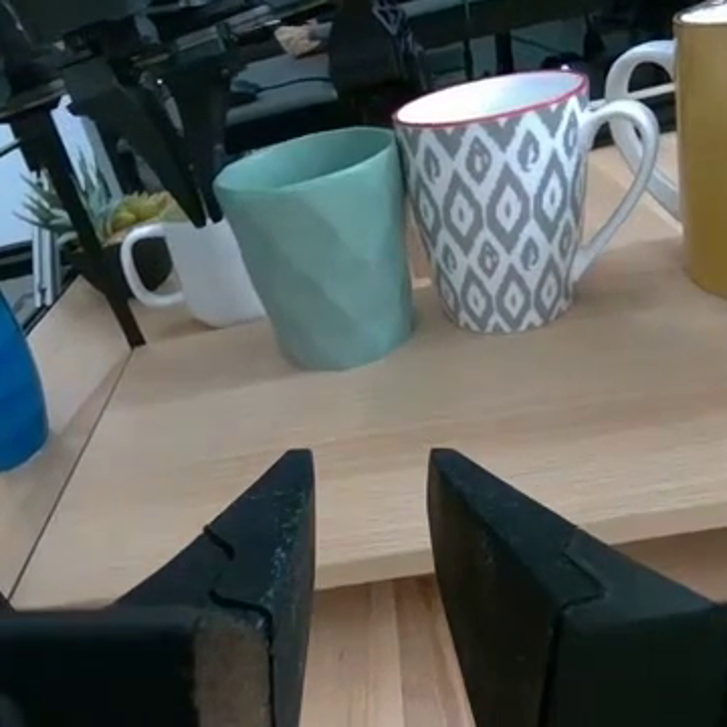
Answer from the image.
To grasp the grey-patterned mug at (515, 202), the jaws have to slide right.
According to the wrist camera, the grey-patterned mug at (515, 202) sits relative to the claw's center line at 21 mm up.
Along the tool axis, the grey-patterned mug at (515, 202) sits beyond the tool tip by 190 mm.
